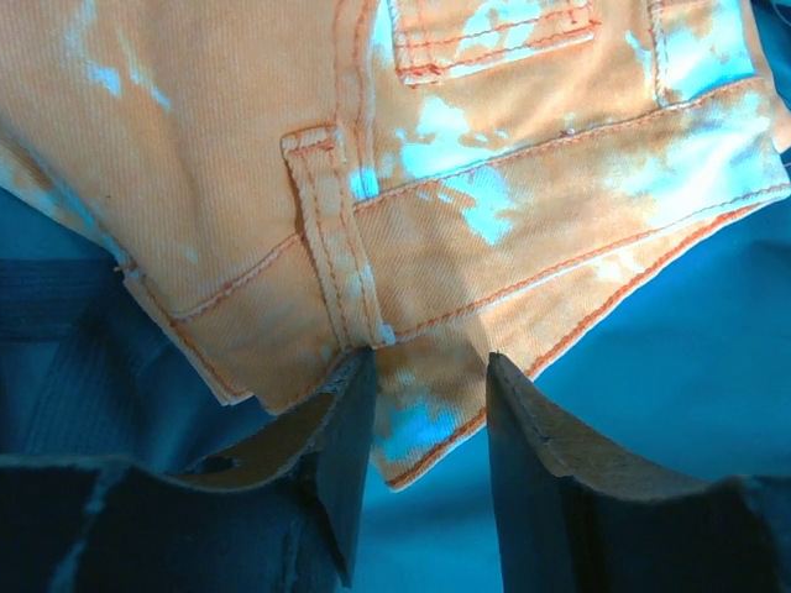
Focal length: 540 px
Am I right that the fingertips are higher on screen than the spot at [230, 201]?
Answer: no
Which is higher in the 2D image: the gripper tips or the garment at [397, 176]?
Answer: the garment at [397, 176]
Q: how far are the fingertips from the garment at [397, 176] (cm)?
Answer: 5
